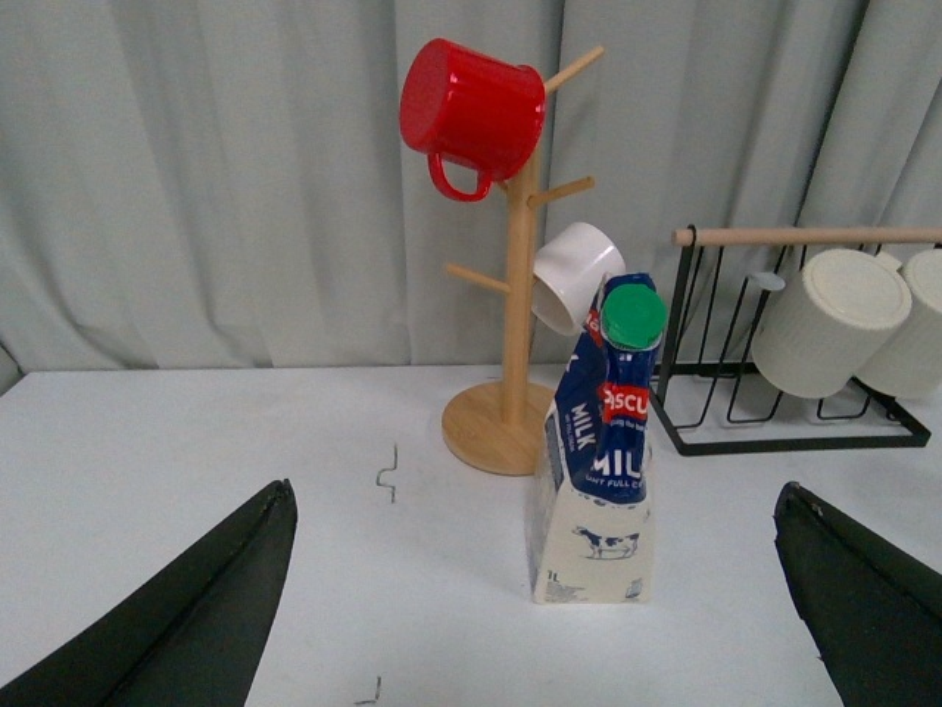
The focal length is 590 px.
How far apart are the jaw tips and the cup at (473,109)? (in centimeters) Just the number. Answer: 28.9
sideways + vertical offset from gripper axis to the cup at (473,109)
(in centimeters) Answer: left: 0.8, then up: 2.7
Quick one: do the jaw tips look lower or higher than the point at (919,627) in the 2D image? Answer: higher
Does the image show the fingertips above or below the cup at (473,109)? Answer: below
